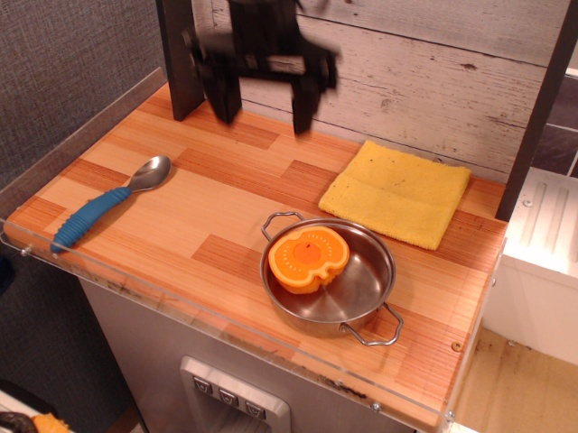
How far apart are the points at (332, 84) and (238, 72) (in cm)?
6.4
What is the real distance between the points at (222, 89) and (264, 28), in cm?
6.0
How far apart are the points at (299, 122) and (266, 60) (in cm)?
4.9
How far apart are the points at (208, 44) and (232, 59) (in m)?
0.027
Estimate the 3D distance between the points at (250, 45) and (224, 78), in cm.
3.6
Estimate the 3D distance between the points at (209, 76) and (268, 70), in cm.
3.9
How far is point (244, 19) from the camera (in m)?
0.325
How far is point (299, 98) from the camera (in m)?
0.356
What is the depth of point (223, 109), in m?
0.384
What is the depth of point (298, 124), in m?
0.375
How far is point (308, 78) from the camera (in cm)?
35.1
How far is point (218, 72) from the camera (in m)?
0.365
